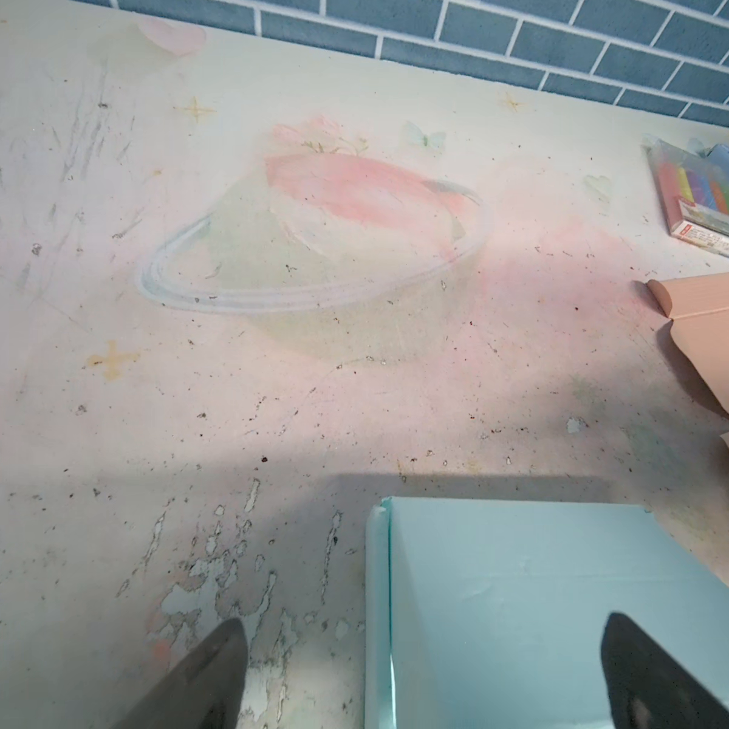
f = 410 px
How far is the fingertip position from the light-blue box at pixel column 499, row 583? Tell me briefly. It measures 72 mm.
